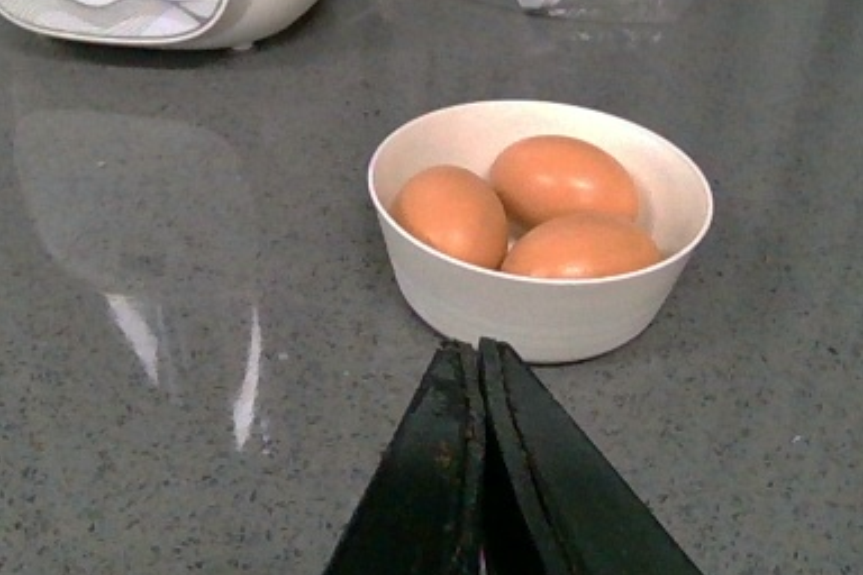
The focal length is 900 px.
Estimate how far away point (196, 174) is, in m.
0.41
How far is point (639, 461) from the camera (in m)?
0.27
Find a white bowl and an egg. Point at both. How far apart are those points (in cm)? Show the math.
White bowl: at (553, 322), depth ~ 28.0 cm
Egg: at (446, 205), depth ~ 31.1 cm
Offset in the image plane ~ 4.7 cm
Depth offset = 31.1 - 28.0 = 3.1 cm
Straight-line distance = sqrt(offset in the image plane**2 + depth offset**2) = sqrt(4.7**2 + 3.1**2) = 5.6 cm
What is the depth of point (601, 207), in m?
0.32
